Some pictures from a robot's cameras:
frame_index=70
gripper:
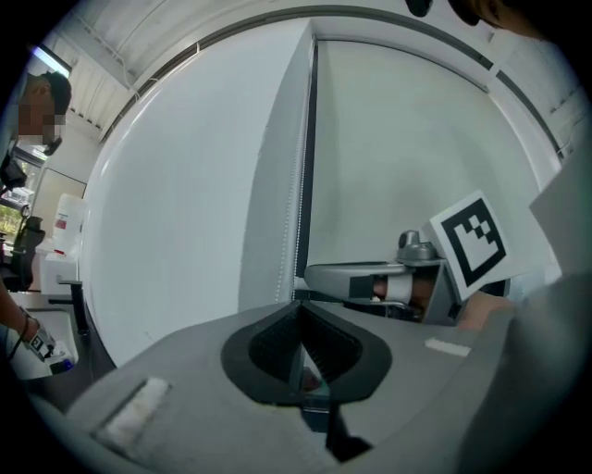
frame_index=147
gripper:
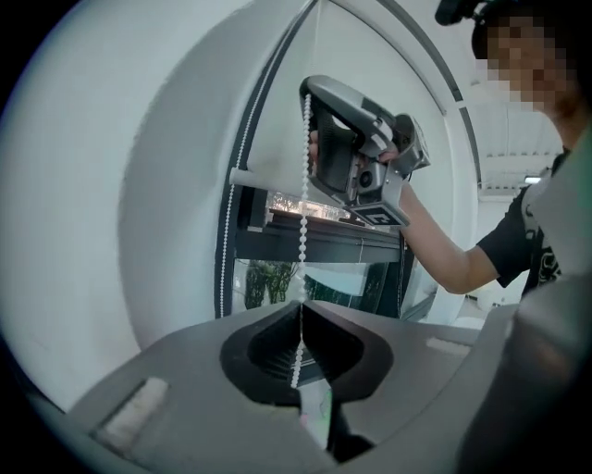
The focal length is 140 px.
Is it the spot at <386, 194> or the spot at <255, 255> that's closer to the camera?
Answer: the spot at <386, 194>
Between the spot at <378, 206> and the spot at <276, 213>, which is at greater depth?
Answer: the spot at <276, 213>
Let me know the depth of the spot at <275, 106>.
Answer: approximately 21.0 centimetres
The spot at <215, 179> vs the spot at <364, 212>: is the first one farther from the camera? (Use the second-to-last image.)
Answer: no
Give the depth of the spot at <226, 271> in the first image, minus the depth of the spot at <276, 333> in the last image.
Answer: 2.7 centimetres
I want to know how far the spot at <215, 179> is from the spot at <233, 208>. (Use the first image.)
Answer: approximately 3.9 centimetres
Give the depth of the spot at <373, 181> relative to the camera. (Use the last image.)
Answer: approximately 11.7 centimetres
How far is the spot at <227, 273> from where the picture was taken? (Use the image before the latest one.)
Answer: approximately 9.7 centimetres
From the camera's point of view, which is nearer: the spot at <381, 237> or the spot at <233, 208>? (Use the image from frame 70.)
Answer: the spot at <233, 208>
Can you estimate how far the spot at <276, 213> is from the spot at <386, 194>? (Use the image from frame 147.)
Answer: approximately 25.2 centimetres
